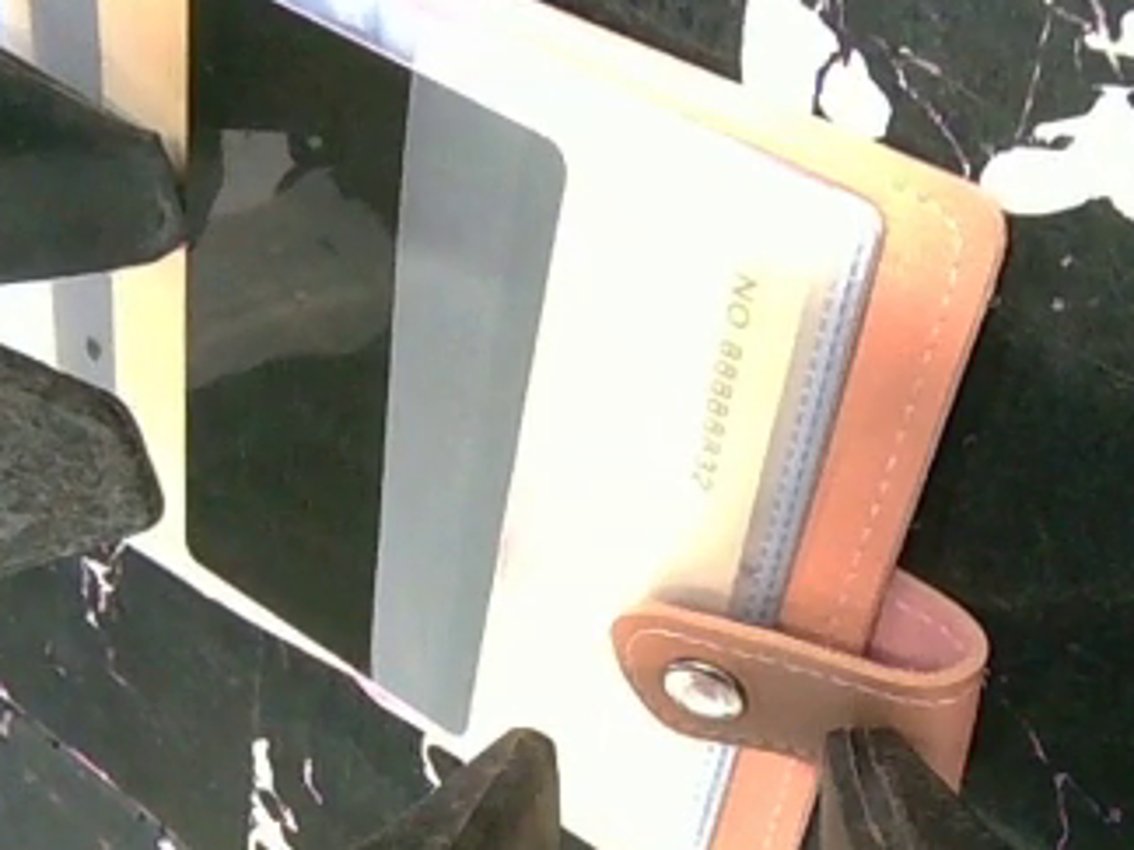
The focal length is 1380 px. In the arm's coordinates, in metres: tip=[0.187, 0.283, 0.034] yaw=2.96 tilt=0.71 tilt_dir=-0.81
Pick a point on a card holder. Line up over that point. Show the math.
Card holder: at (810, 638)
Spot straight below the gripper: (733, 715)
Gap right in the picture ~ 0.007 m
Gap up in the picture ~ 0.010 m
Picture right, in the arm's axes = (cos(yaw), sin(yaw)) = (cos(2.96), sin(2.96)) = (-0.984, 0.181)
Picture up, in the arm's axes = (-sin(yaw), cos(yaw)) = (-0.181, -0.984)
Move = gap right * picture right + gap up * picture up = 0.007 * (-0.984, 0.181) + 0.010 * (-0.181, -0.984) = (-0.009, -0.009) m
Target = tip + move = (0.187, 0.283) + (-0.009, -0.009) = (0.178, 0.274) m
Distance to move = sqrt((-0.009)**2 + (-0.009)**2) = 0.013 m
Already lined up (within 0.02 m)? 0.013 < 0.02, so yes
